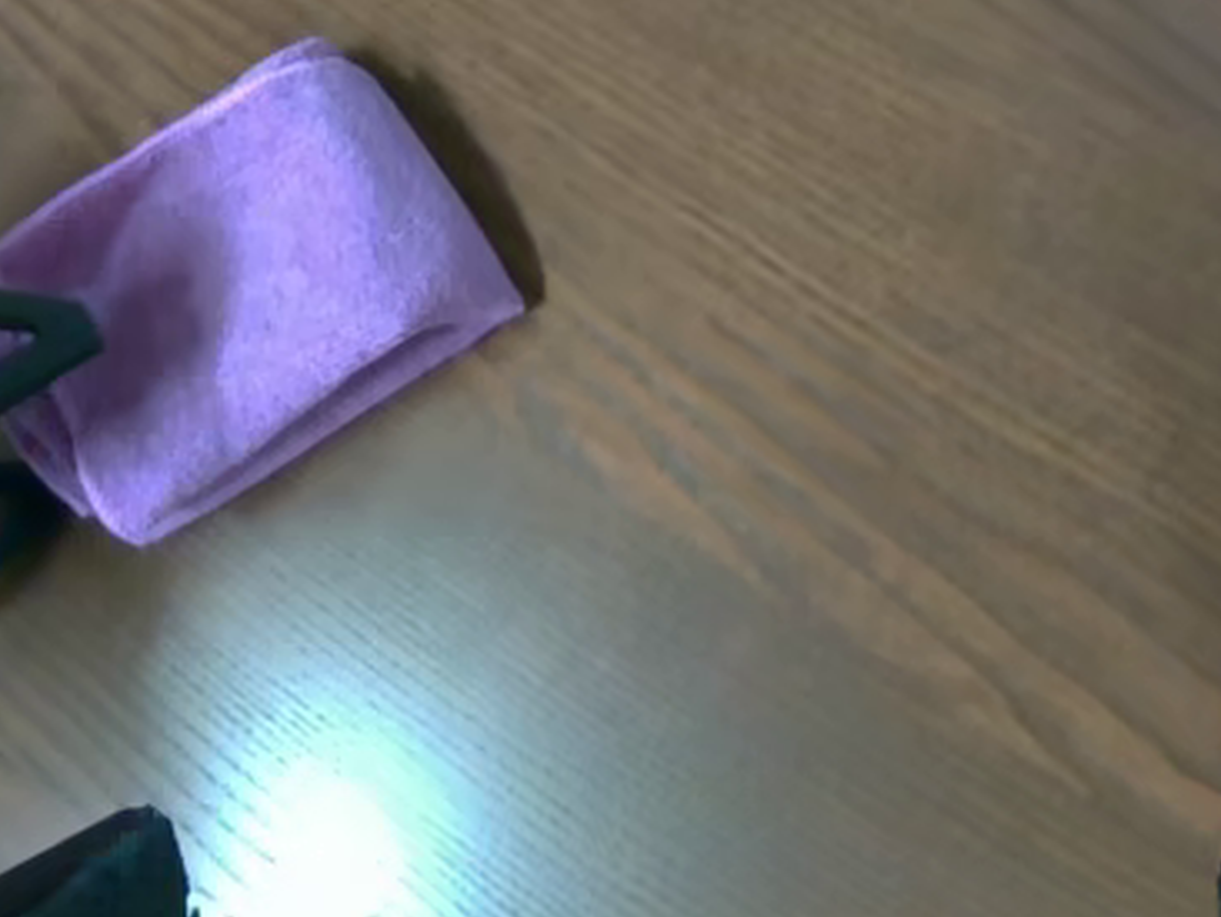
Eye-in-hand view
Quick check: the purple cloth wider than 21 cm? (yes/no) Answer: No.
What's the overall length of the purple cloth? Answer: Approximately 15.2 cm.
